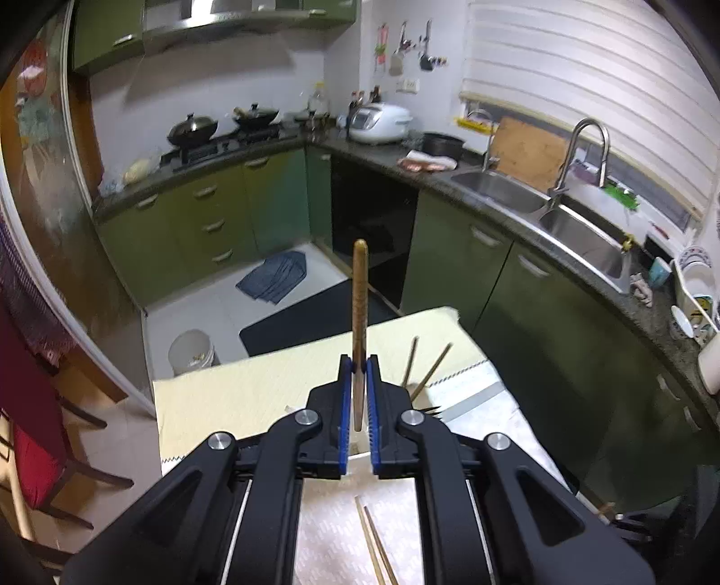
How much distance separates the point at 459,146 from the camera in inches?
42.37

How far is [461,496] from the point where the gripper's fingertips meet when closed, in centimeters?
8.6

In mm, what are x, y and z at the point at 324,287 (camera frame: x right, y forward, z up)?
(-199, 1692, 53)

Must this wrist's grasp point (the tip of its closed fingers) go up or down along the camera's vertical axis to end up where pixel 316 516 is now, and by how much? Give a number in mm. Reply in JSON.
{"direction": "down", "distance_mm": 269}

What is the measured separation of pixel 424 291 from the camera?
1.201 m

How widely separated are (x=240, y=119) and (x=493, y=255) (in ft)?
5.087

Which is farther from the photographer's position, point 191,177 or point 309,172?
point 309,172

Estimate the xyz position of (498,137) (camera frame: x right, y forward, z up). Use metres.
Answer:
(0.683, 1.050, 0.770)

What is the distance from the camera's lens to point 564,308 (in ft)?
2.129

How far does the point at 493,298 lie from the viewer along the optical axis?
2.894 feet

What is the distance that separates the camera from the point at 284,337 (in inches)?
54.64

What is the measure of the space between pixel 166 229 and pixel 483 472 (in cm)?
165.4

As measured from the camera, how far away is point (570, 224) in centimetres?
79.0

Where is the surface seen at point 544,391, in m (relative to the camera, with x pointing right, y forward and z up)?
(0.685, 0.802, -0.348)

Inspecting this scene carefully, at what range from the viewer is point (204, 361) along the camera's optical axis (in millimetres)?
1096

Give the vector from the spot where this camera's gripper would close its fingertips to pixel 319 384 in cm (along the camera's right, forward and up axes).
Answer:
(-6.4, 31.8, -11.4)

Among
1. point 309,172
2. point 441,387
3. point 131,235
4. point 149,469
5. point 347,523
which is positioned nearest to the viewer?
point 347,523

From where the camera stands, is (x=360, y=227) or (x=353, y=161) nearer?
(x=353, y=161)

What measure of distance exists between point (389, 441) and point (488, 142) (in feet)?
4.937

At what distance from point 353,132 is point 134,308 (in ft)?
5.374

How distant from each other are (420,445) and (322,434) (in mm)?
29

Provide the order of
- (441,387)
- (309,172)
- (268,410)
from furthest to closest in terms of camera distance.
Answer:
(309,172) → (441,387) → (268,410)

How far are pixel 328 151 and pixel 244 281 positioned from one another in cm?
96.5

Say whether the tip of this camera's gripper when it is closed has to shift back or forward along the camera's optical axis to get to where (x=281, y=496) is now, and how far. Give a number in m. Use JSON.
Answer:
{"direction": "back", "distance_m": 0.081}

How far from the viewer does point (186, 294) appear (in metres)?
1.584

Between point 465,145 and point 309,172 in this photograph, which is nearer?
point 465,145

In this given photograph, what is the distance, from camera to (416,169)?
3.220 ft
